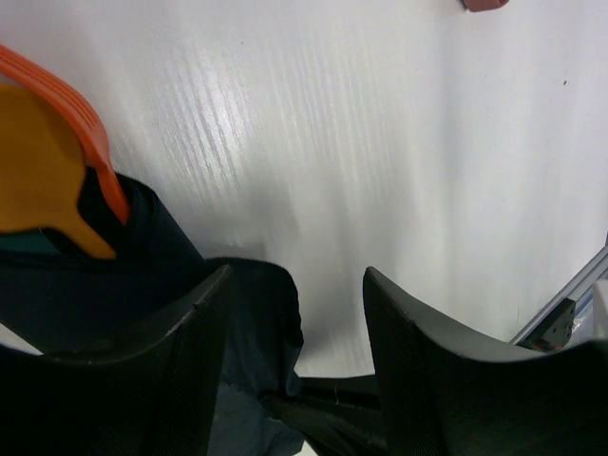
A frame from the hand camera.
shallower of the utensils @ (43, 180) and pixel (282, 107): The utensils @ (43, 180).
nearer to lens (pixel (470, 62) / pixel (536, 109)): Pixel (470, 62).
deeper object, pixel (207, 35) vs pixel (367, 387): Pixel (367, 387).
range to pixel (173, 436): 8 centimeters.
